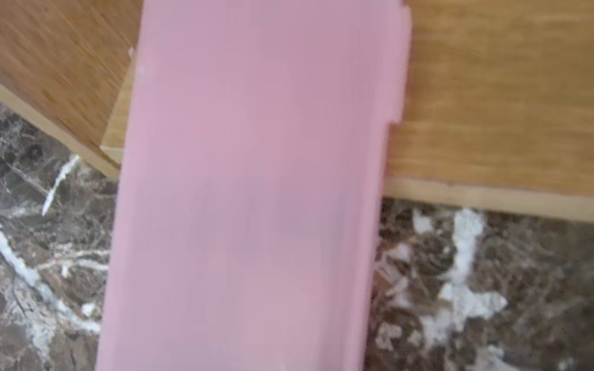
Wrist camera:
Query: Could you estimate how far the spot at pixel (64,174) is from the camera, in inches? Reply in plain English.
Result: The camera is separated from the spot at pixel (64,174) by 6.7 in.
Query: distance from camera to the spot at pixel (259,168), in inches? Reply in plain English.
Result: The spot at pixel (259,168) is at a depth of 4.1 in.
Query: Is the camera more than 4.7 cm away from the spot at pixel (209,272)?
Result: Yes
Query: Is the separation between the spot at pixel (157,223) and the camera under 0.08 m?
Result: No
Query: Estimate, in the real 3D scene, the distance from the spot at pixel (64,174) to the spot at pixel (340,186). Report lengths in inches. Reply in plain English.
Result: As the crow flies, the spot at pixel (64,174) to the spot at pixel (340,186) is 5.3 in.
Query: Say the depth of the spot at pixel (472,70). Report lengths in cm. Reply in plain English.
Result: From the viewpoint of this photo, the spot at pixel (472,70) is 11.5 cm away.
